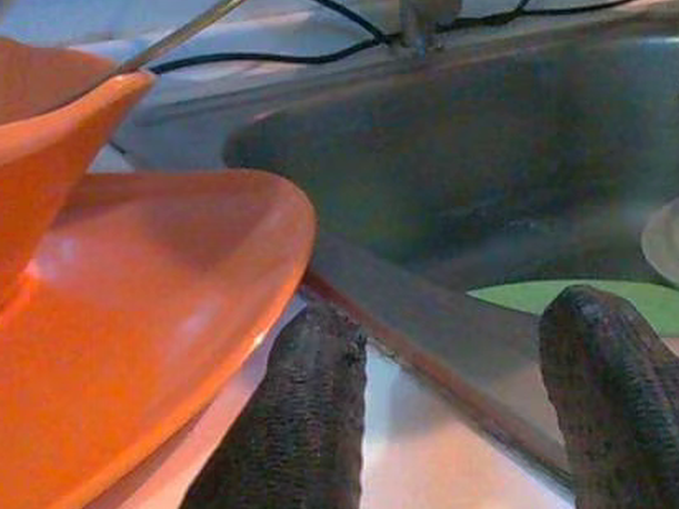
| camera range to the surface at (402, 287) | 192 millimeters. |
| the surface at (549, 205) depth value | 590 millimeters. |
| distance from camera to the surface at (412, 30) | 516 millimeters. |
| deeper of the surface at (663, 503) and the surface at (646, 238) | The surface at (646, 238). |
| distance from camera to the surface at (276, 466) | 65 millimeters. |
